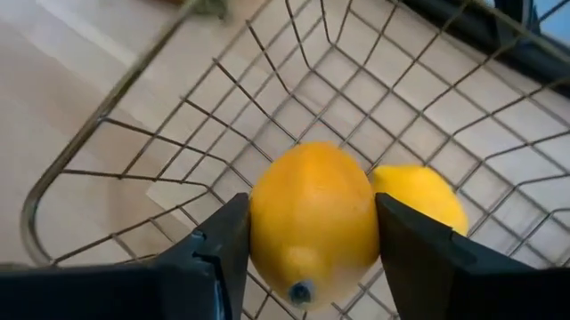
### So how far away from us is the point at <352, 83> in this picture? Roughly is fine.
Estimated at 24 cm.

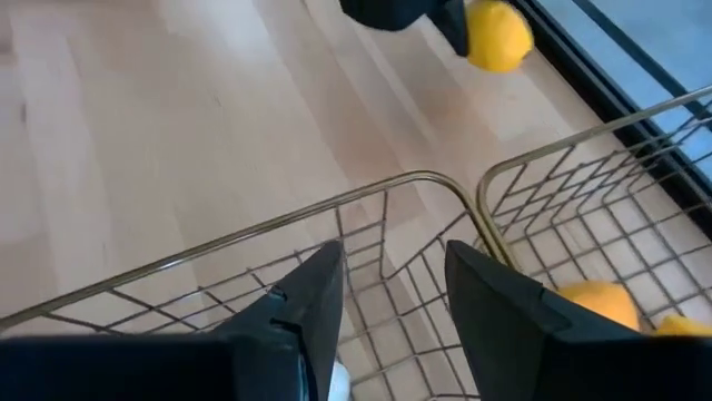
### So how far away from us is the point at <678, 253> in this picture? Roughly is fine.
Estimated at 29 cm.

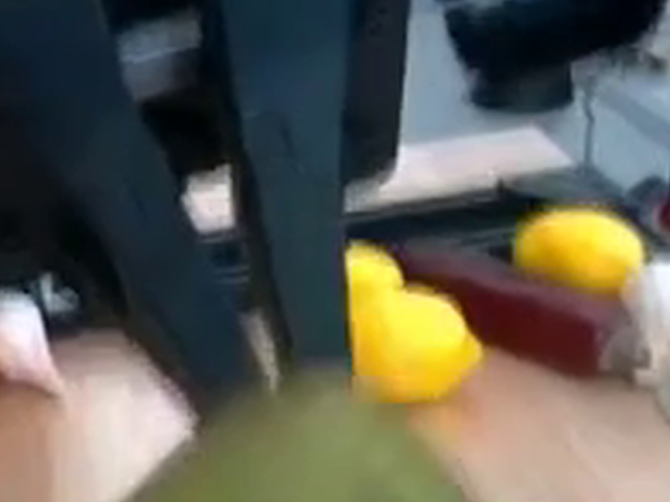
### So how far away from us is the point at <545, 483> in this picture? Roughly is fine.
Estimated at 51 cm.

